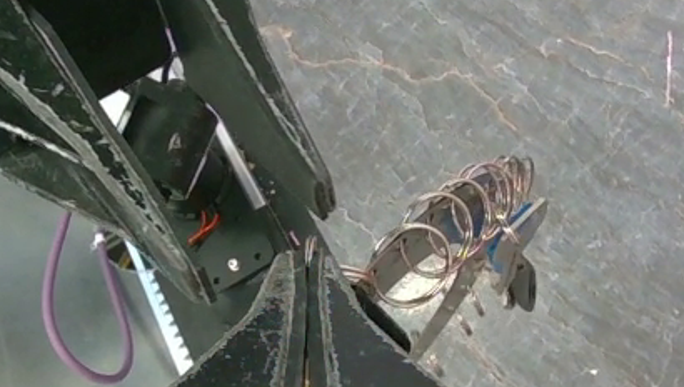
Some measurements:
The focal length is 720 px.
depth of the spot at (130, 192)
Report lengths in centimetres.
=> That's 15 centimetres.
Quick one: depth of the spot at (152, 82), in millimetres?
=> Roughly 514 millimetres from the viewpoint.
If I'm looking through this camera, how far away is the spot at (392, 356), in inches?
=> The depth is 4 inches.
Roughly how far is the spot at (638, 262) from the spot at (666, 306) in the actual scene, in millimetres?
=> Somewhere around 36 millimetres.
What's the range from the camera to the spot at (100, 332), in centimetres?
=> Maybe 61 centimetres.
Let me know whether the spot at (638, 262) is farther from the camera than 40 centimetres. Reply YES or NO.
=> YES.
